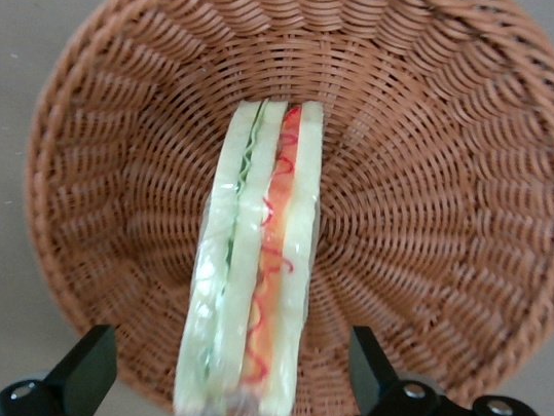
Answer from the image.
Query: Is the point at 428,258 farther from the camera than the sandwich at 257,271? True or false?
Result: True
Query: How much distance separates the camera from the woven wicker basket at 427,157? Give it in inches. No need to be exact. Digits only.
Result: 9
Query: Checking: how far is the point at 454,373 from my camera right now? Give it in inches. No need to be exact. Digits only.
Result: 10
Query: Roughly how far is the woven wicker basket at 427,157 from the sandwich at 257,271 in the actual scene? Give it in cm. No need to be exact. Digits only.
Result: 13
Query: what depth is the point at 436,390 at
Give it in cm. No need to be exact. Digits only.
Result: 11
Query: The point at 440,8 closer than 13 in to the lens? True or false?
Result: True
